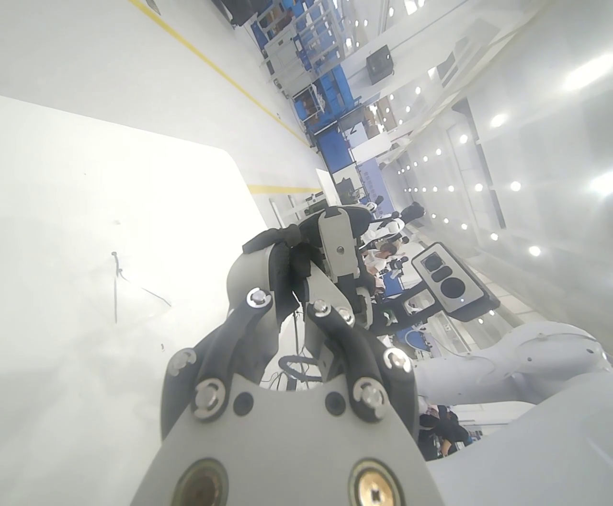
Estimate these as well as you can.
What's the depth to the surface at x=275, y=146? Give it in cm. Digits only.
339
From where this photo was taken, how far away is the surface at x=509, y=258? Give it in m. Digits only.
5.02
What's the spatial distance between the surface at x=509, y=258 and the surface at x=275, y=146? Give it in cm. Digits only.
591
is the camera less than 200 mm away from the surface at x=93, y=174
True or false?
false
